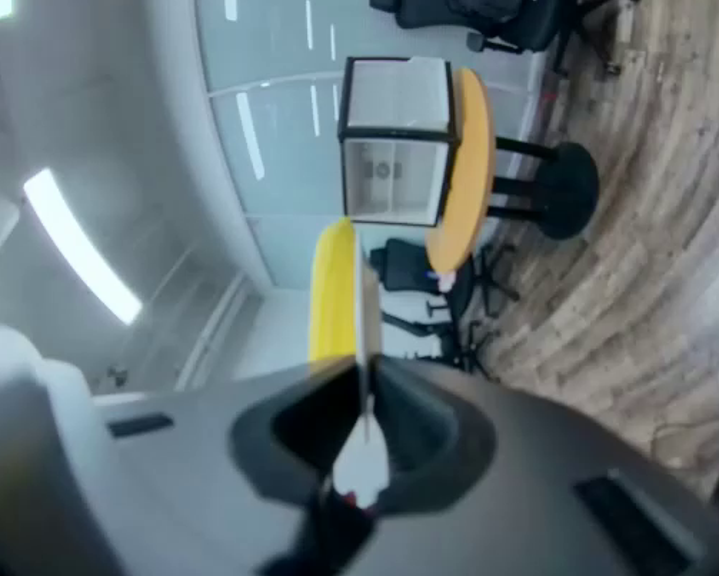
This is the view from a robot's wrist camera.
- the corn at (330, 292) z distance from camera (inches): 5.5
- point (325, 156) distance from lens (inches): 52.8
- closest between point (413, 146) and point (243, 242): point (413, 146)
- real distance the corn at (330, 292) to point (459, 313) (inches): 60.8
